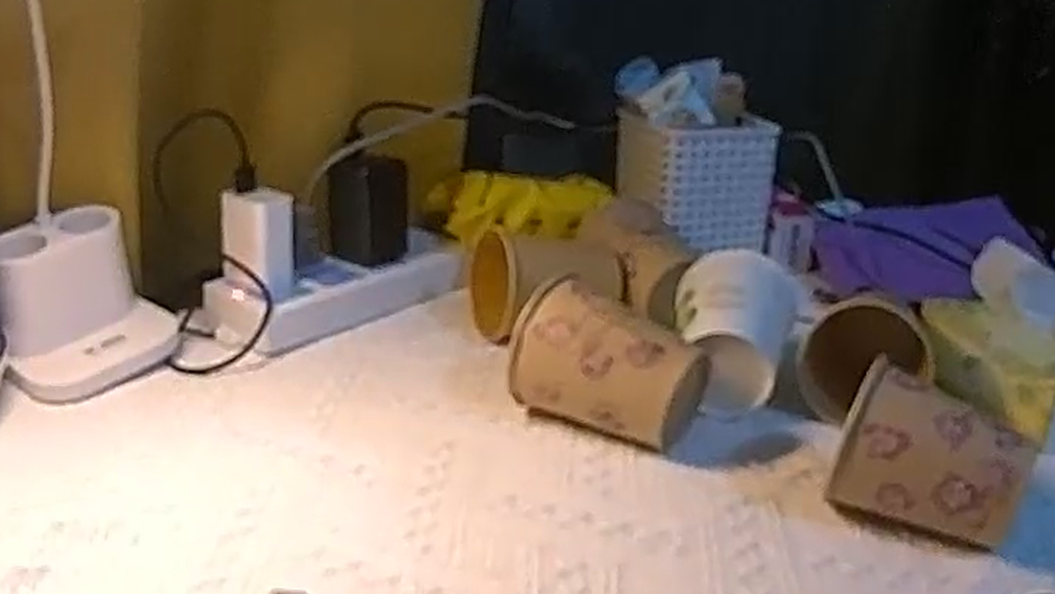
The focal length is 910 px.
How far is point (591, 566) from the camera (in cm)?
36.2
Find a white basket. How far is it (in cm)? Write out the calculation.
Pixel: (705, 176)
Opposite edges: (616, 180), (772, 185)
Apparent size = sqrt((772 - 616)^2 + (185 - 180)^2) = 156 px
Actual size: about 12.1 cm
Distance from the camera = focal length * actual size / apparent size = 910 * 12.1 / 156 = 70.6 cm
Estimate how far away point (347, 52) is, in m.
0.533
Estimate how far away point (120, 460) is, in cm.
37.7
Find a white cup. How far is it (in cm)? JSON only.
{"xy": [737, 302], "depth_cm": 48.7}
